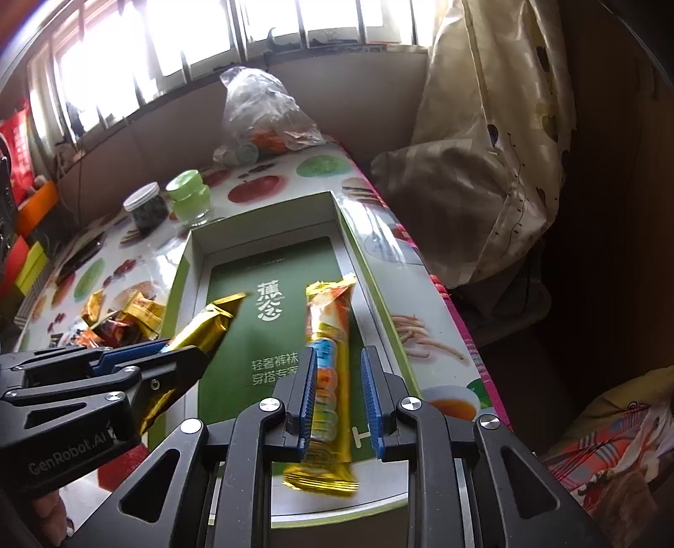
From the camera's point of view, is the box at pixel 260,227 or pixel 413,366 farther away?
The box at pixel 260,227.
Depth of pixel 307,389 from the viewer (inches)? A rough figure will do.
~4 in.
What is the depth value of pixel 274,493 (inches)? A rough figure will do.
~4 in.
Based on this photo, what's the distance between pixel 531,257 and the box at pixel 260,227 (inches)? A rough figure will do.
~23 in.
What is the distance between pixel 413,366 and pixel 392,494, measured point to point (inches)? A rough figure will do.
~3 in.
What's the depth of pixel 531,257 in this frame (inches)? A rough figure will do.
~19 in.
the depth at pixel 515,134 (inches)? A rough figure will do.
~13 in.
